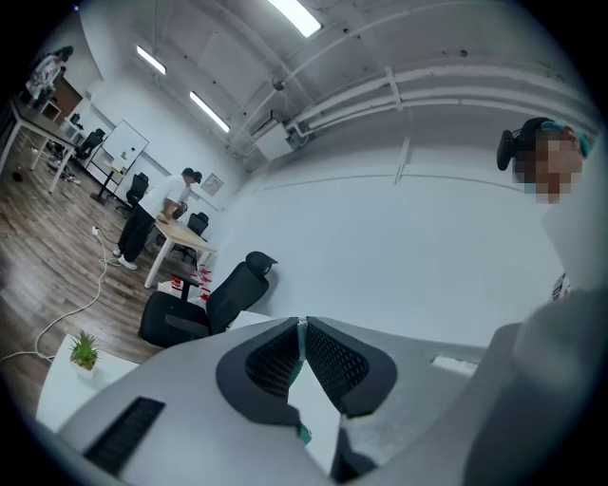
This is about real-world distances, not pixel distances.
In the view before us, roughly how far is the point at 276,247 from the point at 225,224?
7.568 ft

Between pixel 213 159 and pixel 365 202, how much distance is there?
15.326 ft

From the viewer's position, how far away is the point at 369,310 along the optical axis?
64.4 centimetres

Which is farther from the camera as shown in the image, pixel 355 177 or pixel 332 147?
pixel 332 147

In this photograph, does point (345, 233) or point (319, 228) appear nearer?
point (345, 233)

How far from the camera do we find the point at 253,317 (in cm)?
70.7

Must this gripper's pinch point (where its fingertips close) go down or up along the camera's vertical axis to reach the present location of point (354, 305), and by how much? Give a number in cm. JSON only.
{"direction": "down", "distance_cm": 26.3}

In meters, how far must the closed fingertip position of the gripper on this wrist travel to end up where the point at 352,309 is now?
0.695

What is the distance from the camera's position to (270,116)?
6.114 ft

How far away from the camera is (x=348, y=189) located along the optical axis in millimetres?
1207

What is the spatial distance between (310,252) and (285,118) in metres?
2.450

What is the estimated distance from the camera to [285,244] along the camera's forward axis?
4.310 feet

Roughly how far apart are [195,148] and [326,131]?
12.235ft

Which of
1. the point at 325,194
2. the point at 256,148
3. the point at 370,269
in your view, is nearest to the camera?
the point at 370,269

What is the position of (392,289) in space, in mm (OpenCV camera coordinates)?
(442, 218, 629)

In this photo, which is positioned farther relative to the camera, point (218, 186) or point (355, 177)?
point (218, 186)

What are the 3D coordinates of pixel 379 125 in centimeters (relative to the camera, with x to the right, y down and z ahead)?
(107.2, -167.6, 153.8)

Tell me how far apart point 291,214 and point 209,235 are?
315.3 cm

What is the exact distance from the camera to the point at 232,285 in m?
1.072

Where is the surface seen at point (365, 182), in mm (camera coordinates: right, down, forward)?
(533, -534, 1124)

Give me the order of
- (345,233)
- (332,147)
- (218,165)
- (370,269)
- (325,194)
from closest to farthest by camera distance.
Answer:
(370,269) < (345,233) < (325,194) < (332,147) < (218,165)

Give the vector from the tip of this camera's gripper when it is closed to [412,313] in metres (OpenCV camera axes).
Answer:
(0.483, 0.255, 0.408)

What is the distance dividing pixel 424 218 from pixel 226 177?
4.992 m

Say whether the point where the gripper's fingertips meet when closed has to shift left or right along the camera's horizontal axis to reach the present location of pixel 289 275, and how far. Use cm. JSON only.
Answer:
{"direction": "left", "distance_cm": 11.3}

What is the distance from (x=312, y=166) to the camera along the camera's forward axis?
1947 mm

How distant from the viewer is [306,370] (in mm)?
605

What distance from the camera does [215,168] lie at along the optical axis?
12.188ft
